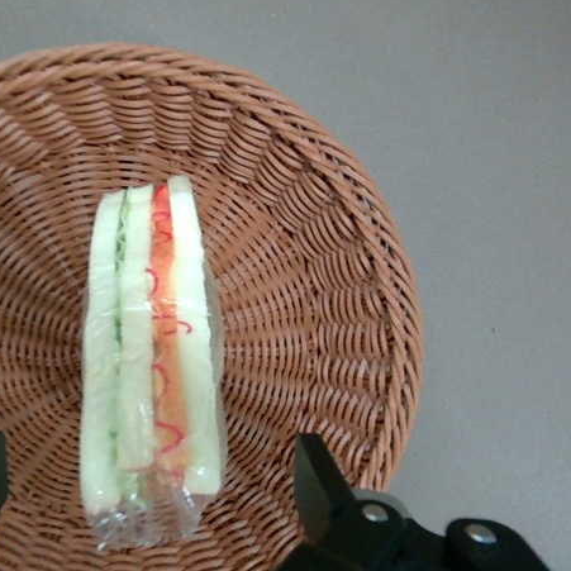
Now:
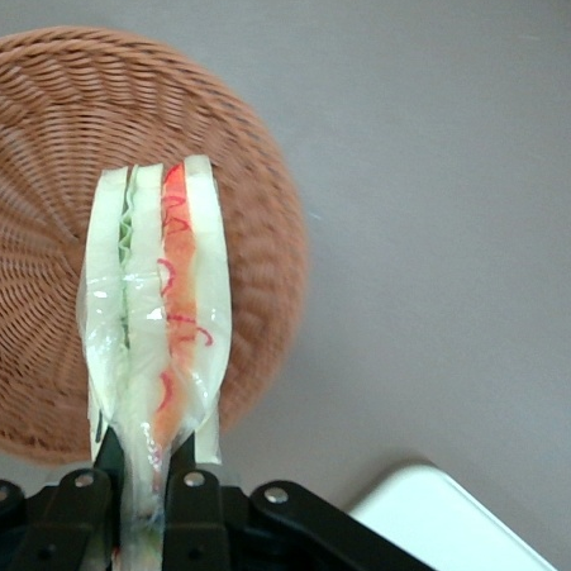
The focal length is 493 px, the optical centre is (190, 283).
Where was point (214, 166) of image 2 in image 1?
[286, 228]
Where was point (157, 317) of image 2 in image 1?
moved
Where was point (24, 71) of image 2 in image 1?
[56, 99]
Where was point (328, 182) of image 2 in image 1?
[418, 256]
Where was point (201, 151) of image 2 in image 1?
[270, 211]
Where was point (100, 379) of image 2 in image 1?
moved
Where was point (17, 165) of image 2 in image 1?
[29, 221]
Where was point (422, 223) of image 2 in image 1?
[525, 307]
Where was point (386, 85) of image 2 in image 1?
[489, 143]
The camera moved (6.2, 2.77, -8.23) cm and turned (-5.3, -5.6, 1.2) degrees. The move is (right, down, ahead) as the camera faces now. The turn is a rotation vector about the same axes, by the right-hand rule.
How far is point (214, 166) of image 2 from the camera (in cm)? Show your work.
Same point in image 1: (286, 228)
Lens distortion: small
Without the rotation = (286, 228) rotated by (5.3, 5.6, -1.2) degrees = (337, 177)
Parallax in x = 337 - 214 = 123 px
Pixels from centre = 337 - 190 = 147 px
Depth = (focal length × move right - pixels from centre × move ahead) / parallax = (493 × 6.2 - 147 × (-8.23)) / 123 = (3056.6 - (-1209.81)) / 123 = 4266.41 / 123 = 34.7 cm
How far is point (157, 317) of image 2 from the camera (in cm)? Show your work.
Same point in image 1: it moved, so can't triangulate
Estimated depth ≈ 15.4 cm
